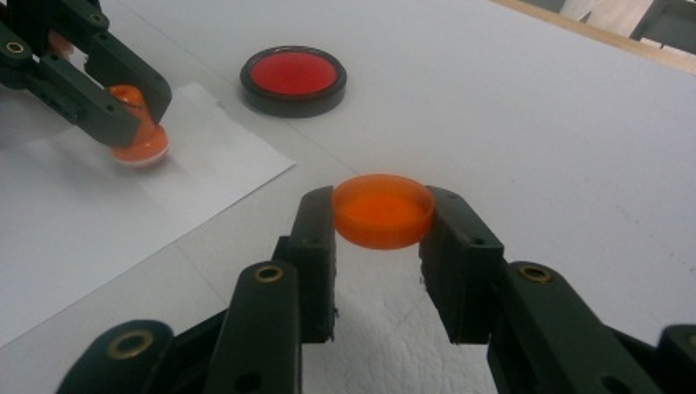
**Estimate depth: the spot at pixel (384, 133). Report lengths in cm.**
21.6

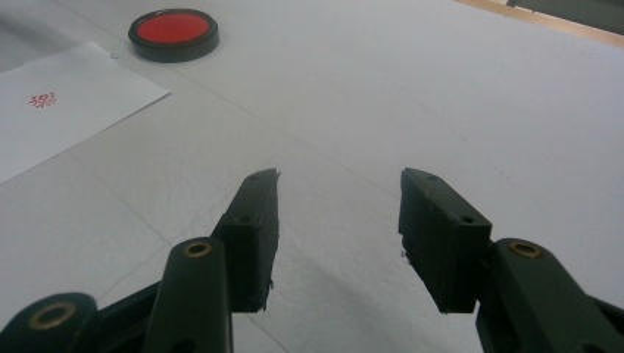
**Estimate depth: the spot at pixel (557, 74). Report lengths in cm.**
26.3

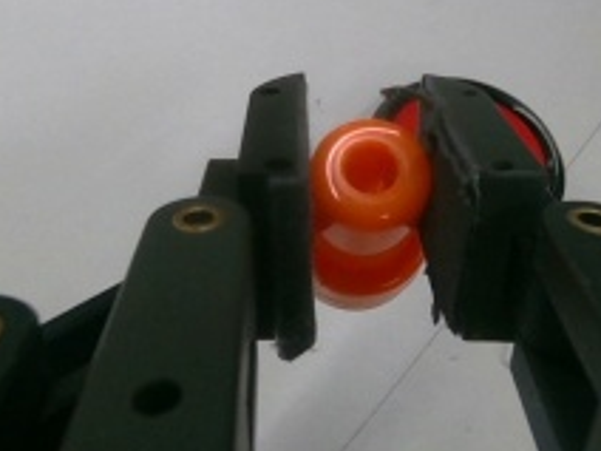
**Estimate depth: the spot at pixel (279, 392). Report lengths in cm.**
17.3

